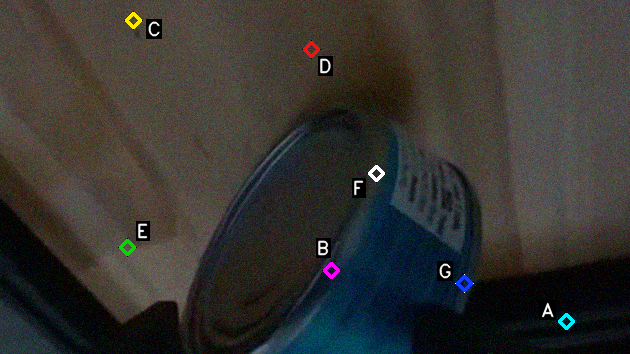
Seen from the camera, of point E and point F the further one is point E.
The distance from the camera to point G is 11.5 centimetres.
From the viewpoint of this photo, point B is 10.1 centimetres away.
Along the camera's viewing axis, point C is 14.5 centimetres out.
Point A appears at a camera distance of 19.8 centimetres.
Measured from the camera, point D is 15.0 centimetres away.
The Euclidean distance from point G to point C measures 10.8 centimetres.
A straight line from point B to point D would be 7.1 centimetres long.
